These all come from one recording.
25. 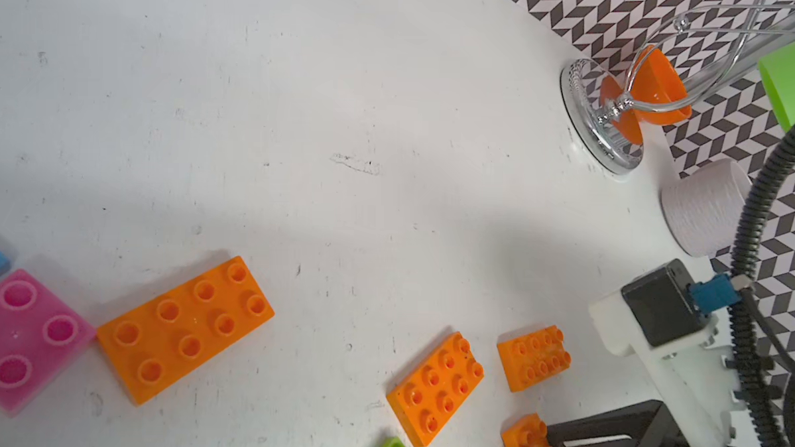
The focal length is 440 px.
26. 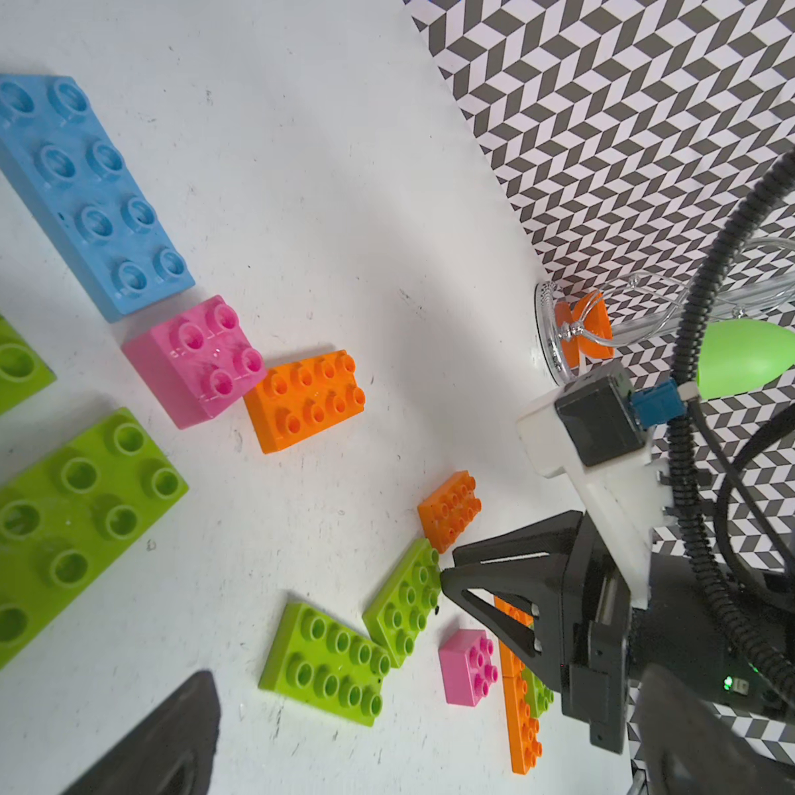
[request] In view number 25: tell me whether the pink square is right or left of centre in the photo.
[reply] Left.
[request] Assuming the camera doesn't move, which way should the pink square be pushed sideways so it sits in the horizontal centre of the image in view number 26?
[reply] Right.
